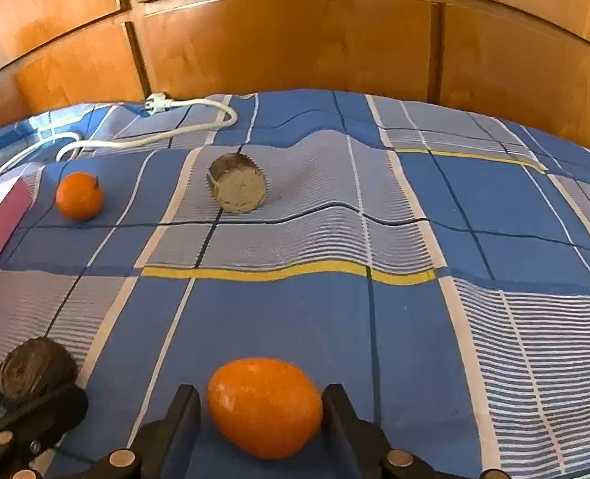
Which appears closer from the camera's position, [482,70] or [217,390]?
[217,390]

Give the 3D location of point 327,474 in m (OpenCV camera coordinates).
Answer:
(0.013, 0.076, 0.092)

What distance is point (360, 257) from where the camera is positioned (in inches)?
6.82

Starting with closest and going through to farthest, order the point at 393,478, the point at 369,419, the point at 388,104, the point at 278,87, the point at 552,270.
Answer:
the point at 393,478 < the point at 369,419 < the point at 552,270 < the point at 388,104 < the point at 278,87

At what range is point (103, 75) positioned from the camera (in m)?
0.396

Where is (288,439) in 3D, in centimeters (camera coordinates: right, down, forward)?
(-0.1, 5.7, 8.5)

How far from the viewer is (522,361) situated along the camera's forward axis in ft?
0.408

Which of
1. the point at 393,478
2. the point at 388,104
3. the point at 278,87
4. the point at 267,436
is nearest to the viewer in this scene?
the point at 393,478

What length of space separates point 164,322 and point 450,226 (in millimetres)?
174

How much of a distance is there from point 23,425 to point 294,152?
253mm

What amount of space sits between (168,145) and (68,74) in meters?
0.290

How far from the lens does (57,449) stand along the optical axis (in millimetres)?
93

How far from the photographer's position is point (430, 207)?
0.214 metres

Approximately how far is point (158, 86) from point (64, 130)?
0.158 m

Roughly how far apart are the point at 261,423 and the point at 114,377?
0.262ft

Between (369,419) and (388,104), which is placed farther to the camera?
(388,104)

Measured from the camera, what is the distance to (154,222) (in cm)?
21.7

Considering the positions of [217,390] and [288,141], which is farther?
[288,141]

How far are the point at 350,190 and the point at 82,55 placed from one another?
0.440 metres

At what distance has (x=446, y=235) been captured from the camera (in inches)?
7.56

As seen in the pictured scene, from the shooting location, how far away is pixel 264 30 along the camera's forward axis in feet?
1.212

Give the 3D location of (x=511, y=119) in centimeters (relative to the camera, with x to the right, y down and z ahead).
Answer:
(31.5, -18.9, 40.3)

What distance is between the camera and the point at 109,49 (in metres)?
0.372
